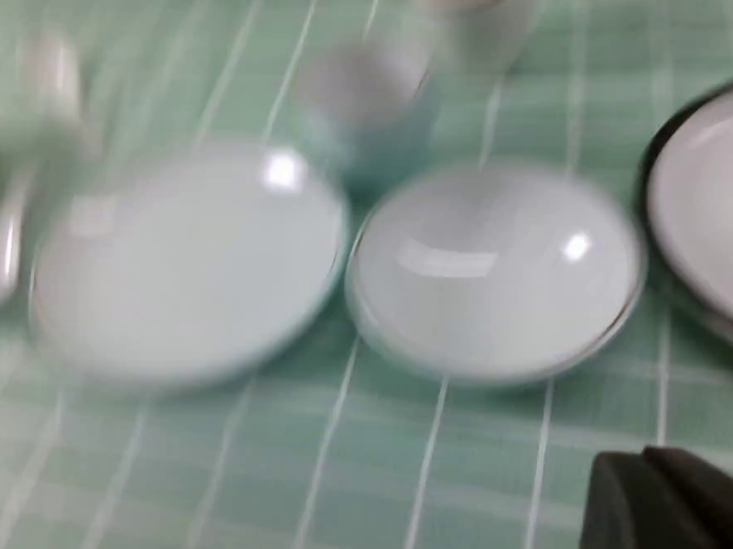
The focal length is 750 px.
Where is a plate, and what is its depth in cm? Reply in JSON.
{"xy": [191, 259], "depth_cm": 44.0}
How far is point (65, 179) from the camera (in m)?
0.520
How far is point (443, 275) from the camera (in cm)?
39.1
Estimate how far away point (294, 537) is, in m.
0.334
